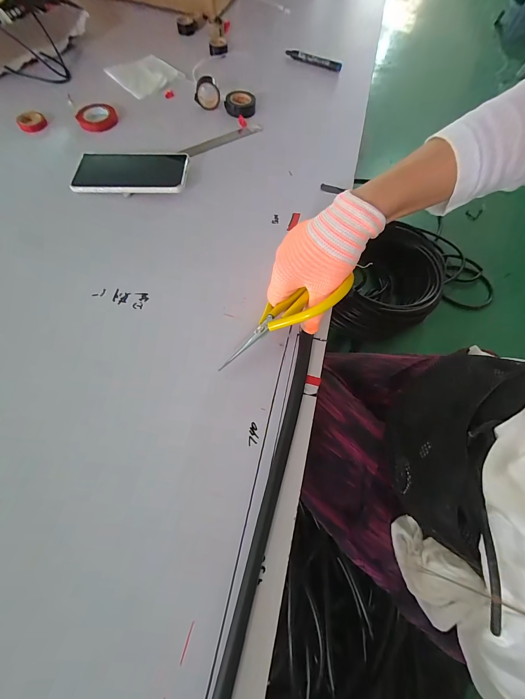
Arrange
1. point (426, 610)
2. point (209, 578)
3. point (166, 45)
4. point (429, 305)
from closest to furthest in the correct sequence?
point (426, 610) < point (209, 578) < point (166, 45) < point (429, 305)

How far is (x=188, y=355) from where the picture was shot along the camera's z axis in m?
0.598

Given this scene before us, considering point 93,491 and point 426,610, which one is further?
point 93,491

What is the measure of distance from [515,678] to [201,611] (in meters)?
0.279

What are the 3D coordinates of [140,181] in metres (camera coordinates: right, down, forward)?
(-0.170, -0.234, 0.399)

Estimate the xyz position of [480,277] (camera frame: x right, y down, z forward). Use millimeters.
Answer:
(949, -313, 1246)

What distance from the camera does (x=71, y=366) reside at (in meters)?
0.532

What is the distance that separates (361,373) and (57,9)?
2.801ft

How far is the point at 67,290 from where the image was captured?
0.536 meters

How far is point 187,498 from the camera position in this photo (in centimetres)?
45.3

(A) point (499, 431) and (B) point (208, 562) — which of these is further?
(B) point (208, 562)

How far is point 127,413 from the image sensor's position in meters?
0.529

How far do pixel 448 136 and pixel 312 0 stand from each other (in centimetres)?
94.3

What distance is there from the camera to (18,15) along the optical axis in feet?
1.627

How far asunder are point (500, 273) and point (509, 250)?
0.103 m

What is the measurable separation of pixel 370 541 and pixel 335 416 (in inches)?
5.54

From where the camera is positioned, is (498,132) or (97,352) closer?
(498,132)

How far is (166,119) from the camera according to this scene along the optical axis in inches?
20.61

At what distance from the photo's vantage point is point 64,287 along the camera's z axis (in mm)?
533

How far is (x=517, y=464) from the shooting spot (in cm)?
23.2

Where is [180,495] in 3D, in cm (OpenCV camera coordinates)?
(-13.1, 23.2, 45.5)

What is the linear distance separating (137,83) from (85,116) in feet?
0.447

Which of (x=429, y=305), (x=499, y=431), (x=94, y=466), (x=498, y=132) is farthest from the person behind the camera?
(x=429, y=305)
